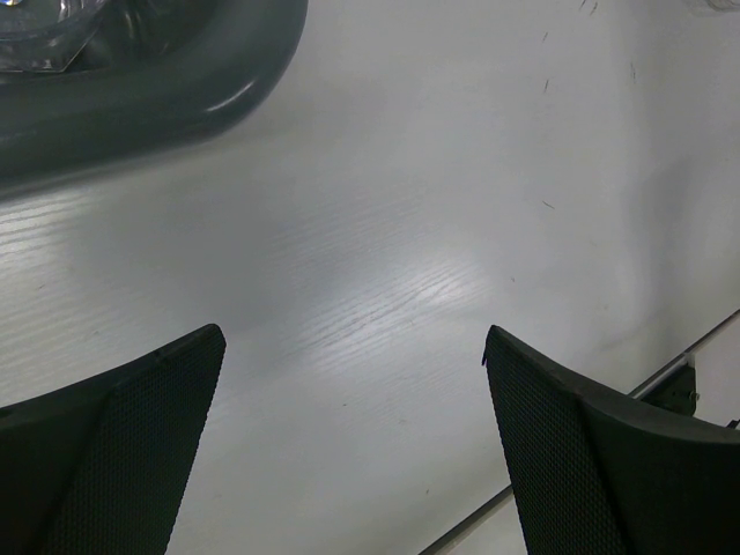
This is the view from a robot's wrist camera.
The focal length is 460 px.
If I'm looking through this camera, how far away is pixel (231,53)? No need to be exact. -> 114 mm
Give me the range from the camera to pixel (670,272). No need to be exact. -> 507 mm
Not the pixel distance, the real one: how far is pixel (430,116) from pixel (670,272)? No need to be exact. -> 368 mm
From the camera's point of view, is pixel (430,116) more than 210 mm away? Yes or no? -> yes
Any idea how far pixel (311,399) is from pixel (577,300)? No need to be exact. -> 276 mm
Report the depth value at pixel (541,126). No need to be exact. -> 371 mm
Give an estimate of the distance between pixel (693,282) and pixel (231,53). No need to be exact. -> 598 mm
